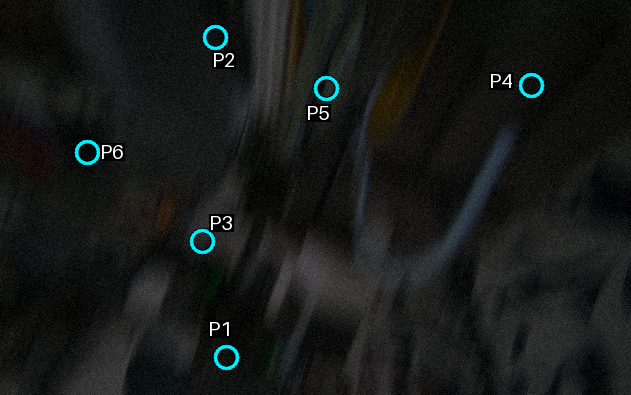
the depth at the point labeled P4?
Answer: 0.431 metres
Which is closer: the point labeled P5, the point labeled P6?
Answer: the point labeled P5
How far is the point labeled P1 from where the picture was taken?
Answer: 0.148 metres
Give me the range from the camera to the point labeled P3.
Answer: 0.477 metres
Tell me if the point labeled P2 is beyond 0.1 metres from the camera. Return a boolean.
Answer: false
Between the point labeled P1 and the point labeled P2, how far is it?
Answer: 0.166 metres
